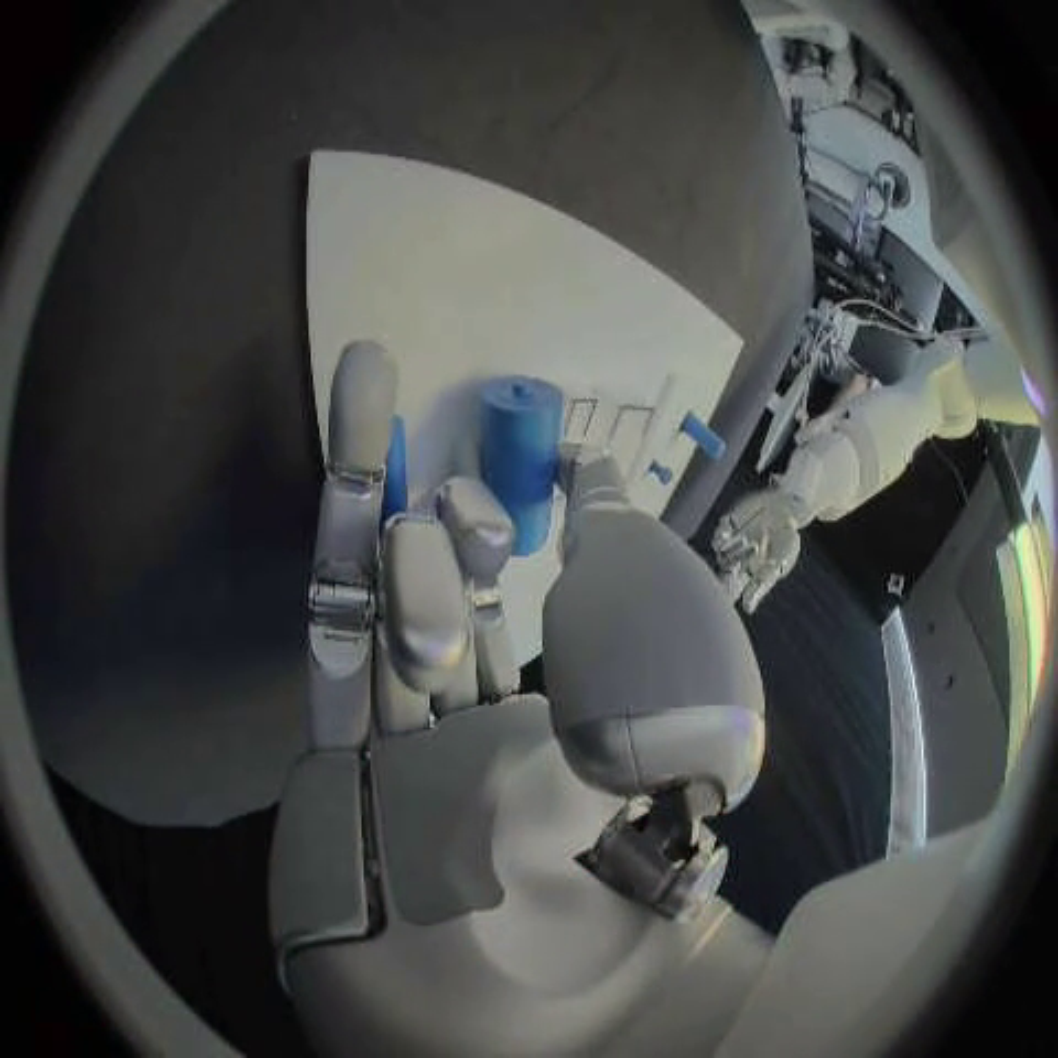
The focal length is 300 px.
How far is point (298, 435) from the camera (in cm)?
8.3
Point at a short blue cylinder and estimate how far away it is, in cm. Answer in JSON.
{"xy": [519, 417], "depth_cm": 10.4}
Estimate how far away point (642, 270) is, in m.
0.12
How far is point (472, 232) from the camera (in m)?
0.08
